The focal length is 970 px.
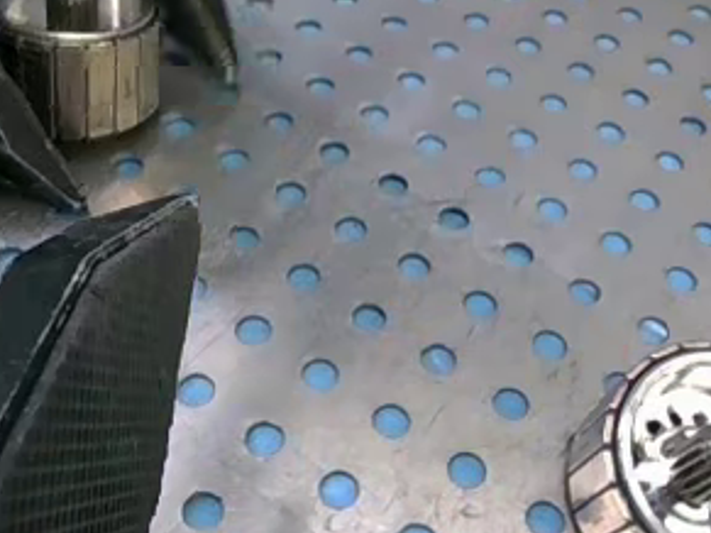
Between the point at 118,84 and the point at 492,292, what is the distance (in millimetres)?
85

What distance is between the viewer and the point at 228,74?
0.211 m

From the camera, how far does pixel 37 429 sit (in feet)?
0.221

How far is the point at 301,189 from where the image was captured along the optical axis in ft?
0.659

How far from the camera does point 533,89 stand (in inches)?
8.82

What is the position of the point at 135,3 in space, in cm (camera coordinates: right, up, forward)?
(-4.6, 5.4, 19.7)

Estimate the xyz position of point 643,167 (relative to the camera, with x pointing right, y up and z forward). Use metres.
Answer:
(0.065, 0.022, 0.212)

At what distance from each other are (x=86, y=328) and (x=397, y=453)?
10.1cm

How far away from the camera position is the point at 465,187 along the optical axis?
0.204 meters

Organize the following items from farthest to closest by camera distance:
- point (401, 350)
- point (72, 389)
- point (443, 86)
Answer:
point (443, 86) → point (401, 350) → point (72, 389)

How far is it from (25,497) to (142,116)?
0.145 m

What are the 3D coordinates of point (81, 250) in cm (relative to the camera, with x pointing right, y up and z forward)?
(-2.3, 0.1, 8.2)

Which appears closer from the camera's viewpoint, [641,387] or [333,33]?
[641,387]

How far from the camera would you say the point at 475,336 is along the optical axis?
0.599ft

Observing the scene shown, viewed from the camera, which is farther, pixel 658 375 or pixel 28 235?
pixel 28 235

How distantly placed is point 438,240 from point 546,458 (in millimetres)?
49

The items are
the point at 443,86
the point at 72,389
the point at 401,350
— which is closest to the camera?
the point at 72,389

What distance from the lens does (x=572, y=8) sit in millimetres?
245

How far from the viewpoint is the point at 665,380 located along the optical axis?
0.505 ft

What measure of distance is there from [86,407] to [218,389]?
9.8 centimetres

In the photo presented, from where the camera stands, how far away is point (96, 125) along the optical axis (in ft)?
0.643

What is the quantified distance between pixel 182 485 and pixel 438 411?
0.045 metres
